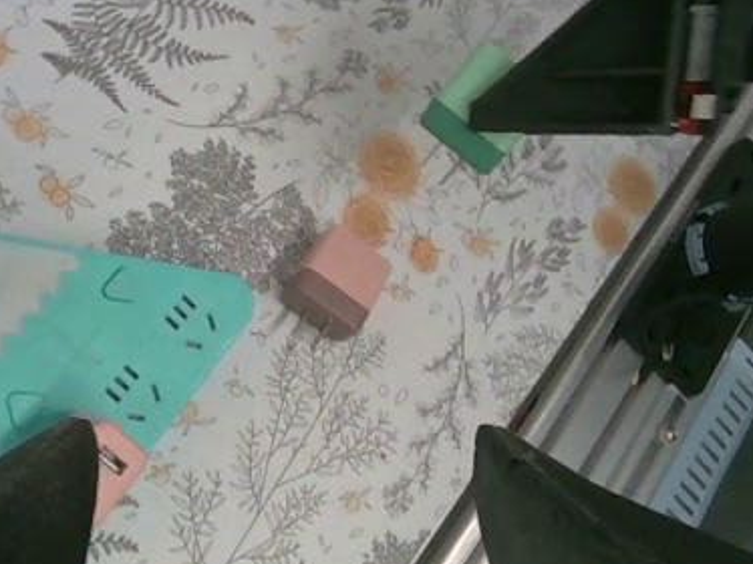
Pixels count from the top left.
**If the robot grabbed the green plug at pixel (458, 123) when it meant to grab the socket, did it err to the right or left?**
right

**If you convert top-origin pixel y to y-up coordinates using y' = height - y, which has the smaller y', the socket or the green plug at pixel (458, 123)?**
the socket

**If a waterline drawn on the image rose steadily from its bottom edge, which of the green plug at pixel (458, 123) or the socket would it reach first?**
the socket

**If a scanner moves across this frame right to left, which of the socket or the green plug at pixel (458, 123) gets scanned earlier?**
the green plug

